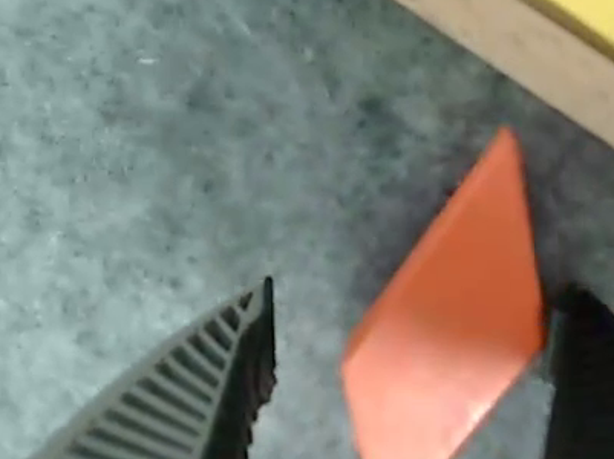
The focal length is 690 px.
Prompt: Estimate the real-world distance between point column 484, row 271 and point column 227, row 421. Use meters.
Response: approx. 0.043 m

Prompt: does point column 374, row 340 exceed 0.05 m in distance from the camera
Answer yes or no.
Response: yes

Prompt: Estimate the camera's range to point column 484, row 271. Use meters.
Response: approx. 0.106 m

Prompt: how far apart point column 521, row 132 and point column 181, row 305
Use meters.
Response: approx. 0.067 m

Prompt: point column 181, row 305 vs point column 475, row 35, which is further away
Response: point column 181, row 305

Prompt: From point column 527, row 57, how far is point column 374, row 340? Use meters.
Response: approx. 0.049 m

